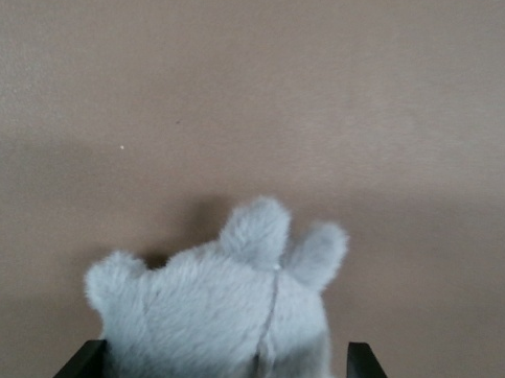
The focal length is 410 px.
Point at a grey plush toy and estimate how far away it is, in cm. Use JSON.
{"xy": [217, 358], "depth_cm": 13.1}
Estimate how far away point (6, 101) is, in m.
0.159
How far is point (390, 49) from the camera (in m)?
0.180
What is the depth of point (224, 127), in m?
0.174
